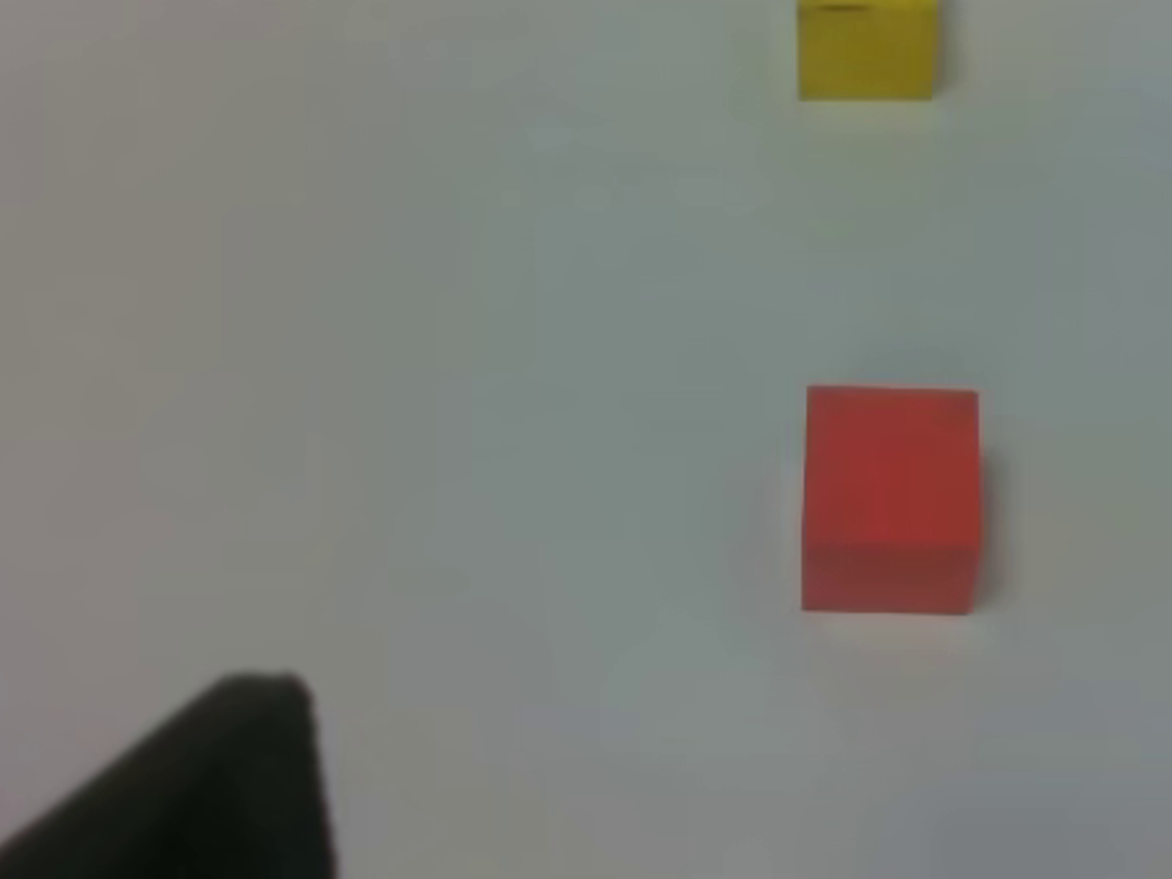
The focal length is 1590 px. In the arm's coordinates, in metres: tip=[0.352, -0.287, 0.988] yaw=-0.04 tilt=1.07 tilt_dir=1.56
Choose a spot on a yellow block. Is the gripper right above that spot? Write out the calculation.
Yellow block: at (870, 3)
Spot straight below the gripper: below the image
Error right in the image ~ 0.015 m
Error up in the image ~ 0.299 m
Image right, in the arm's axes = (cos(yaw), sin(yaw)) = (cos(-0.04), sin(-0.04)) = (0.999, -0.040)
Image up, in the arm's axes = (-sin(yaw), cos(yaw)) = (0.040, 0.999)
Move = error right * image right + error up * image up = 0.015 * (0.999, -0.040) + 0.299 * (0.040, 0.999) = (0.027, 0.298) m
New position = tip + move = (0.352, -0.287) + (0.027, 0.298) = (0.379, 0.011) m
Distance to move = sqrt(0.027**2 + 0.298**2) = 0.299 m
Lined up (within 0.02 m)? 0.299 >= 0.02, so no
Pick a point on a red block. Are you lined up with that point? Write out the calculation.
Red block: at (894, 496)
Spot straight below the gripper: below the image
Error right in the image ~ 0.014 m
Error up in the image ~ 0.141 m
Image right, in the arm's axes = (cos(yaw), sin(yaw)) = (cos(-0.04), sin(-0.04)) = (0.999, -0.040)
Image up, in the arm's axes = (-sin(yaw), cos(yaw)) = (0.040, 0.999)
Move = error right * image right + error up * image up = 0.014 * (0.999, -0.040) + 0.141 * (0.040, 0.999) = (0.020, 0.140) m
New position = tip + move = (0.352, -0.287) + (0.020, 0.140) = (0.372, -0.147) m
Distance to move = sqrt(0.020**2 + 0.140**2) = 0.141 m
Lined up (within 0.02 m)? 0.141 >= 0.02, so no
